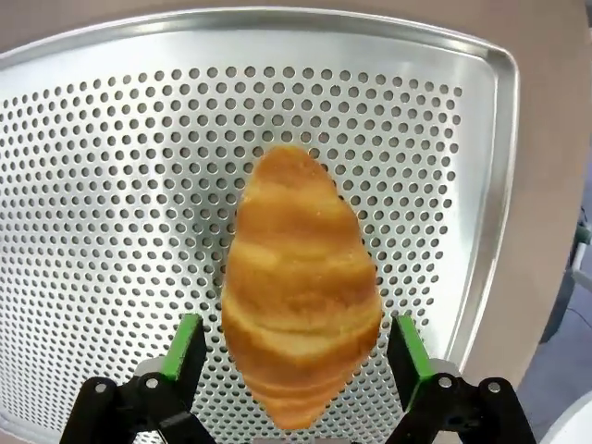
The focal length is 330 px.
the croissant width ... 63 mm
